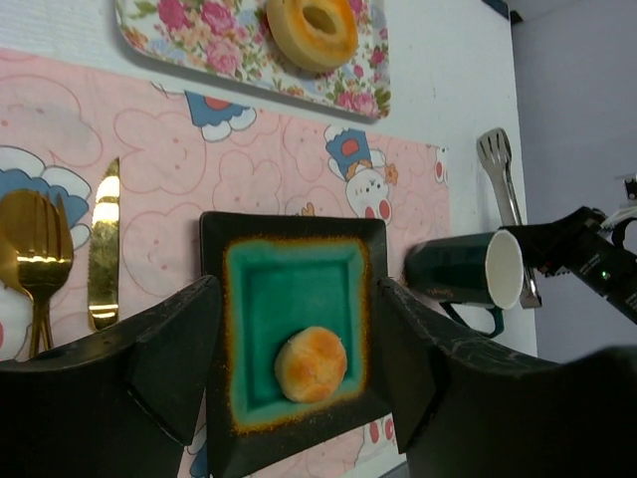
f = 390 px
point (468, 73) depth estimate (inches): 24.0
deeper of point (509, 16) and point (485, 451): point (509, 16)
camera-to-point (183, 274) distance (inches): 12.0
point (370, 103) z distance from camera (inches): 17.9
